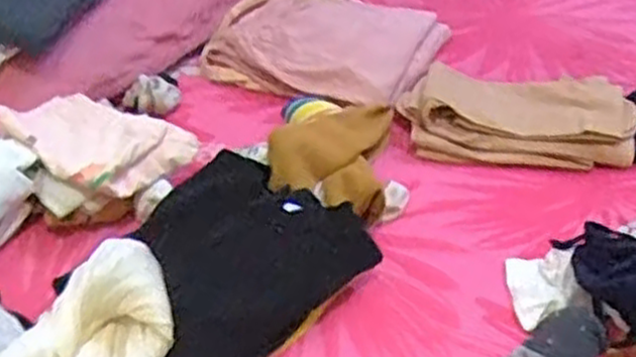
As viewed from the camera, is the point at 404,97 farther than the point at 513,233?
Yes

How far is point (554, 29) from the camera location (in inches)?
44.84

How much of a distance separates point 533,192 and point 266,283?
337 millimetres

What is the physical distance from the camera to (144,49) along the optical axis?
1028mm

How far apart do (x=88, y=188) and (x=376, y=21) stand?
454 millimetres

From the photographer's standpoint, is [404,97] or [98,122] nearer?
[98,122]

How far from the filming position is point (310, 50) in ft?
3.35

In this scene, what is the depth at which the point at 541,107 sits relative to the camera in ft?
3.10

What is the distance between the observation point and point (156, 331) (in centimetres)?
63.8

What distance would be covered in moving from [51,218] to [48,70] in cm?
19.5

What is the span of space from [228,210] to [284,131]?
0.436 ft

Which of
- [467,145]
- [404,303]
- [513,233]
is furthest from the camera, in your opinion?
[467,145]

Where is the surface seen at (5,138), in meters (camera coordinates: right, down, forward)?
(-0.324, -0.041, 0.823)

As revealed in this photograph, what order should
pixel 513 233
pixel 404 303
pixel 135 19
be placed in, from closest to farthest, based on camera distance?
pixel 404 303, pixel 513 233, pixel 135 19

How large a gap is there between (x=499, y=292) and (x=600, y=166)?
0.25 metres

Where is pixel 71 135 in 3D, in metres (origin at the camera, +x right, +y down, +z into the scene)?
(-0.264, -0.046, 0.850)

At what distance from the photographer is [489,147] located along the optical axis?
0.92 metres

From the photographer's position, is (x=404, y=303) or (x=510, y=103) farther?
(x=510, y=103)

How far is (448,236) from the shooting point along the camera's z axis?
0.82 m

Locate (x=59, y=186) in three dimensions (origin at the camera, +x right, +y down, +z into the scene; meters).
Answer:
(-0.261, 0.008, 0.800)

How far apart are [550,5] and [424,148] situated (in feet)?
1.36

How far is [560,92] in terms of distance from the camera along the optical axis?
962mm

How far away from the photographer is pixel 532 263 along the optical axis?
767 mm
